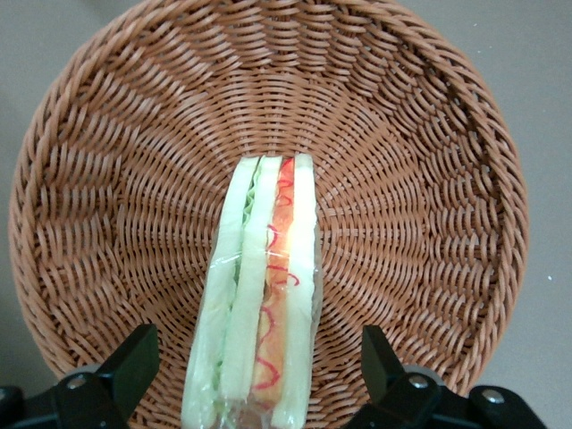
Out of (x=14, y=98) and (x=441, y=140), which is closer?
(x=441, y=140)

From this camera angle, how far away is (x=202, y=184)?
9.10 inches

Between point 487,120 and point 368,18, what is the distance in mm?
88

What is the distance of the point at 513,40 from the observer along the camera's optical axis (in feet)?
0.813

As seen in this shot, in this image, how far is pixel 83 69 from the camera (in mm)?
186

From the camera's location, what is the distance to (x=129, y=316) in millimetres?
233

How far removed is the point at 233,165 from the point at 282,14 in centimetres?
9.5

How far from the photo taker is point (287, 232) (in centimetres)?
17.5

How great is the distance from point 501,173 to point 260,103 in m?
0.152

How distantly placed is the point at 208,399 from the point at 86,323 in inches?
4.98

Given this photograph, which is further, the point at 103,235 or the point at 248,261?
the point at 103,235

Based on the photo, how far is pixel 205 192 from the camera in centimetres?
23.1

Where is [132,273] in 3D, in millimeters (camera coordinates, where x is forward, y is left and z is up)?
(237, 107, -37)

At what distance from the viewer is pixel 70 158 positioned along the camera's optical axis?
204mm

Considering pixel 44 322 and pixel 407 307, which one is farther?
pixel 407 307

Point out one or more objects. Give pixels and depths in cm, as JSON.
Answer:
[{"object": "sandwich", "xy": [264, 304], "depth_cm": 15.2}, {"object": "reddish-brown wicker bowl", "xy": [429, 179], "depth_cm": 23.7}]

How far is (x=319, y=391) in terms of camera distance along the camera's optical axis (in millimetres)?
238

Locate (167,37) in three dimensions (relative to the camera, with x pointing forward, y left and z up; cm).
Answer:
(19.9, 7.0, 10.5)
